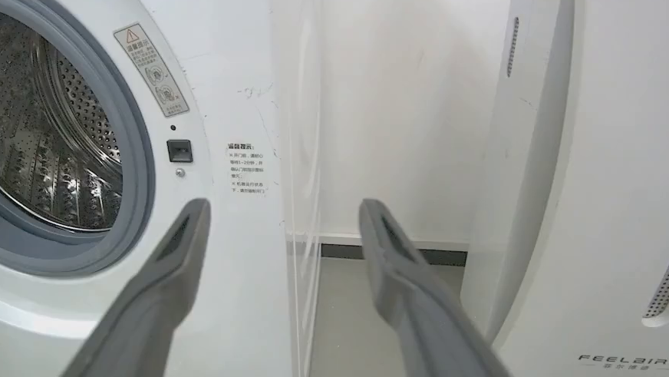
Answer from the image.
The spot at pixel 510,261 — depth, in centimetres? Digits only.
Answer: 59.3
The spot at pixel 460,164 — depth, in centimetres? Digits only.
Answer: 85.5
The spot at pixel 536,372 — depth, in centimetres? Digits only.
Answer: 64.5
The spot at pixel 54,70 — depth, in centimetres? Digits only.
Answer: 66.6
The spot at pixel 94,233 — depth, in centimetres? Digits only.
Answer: 48.3
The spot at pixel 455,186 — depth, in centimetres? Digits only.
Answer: 87.8
